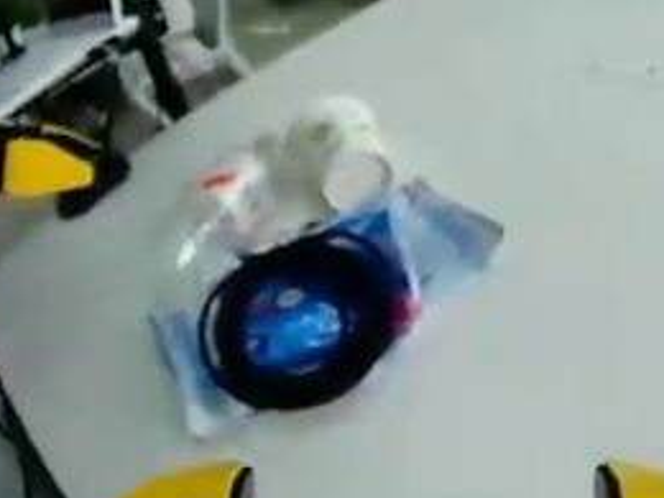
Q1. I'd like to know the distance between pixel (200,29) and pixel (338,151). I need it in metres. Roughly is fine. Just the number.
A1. 1.59

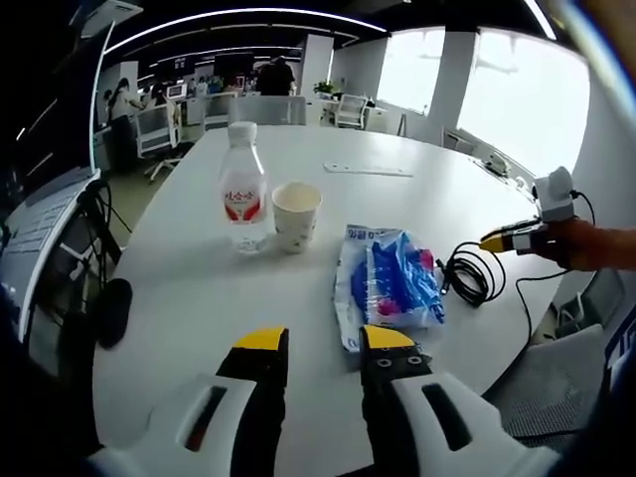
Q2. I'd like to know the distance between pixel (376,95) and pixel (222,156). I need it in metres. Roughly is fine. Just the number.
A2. 4.48

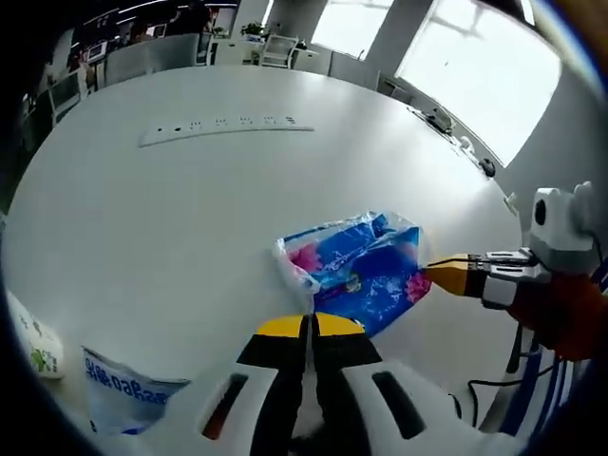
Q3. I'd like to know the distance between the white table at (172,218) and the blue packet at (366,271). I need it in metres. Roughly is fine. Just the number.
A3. 0.17

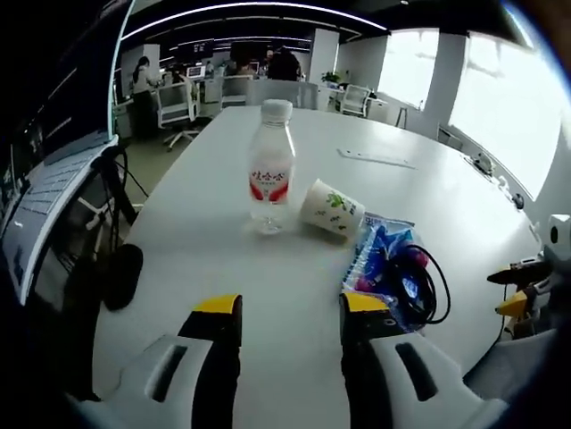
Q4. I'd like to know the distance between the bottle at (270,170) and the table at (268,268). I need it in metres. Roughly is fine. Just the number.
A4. 0.12

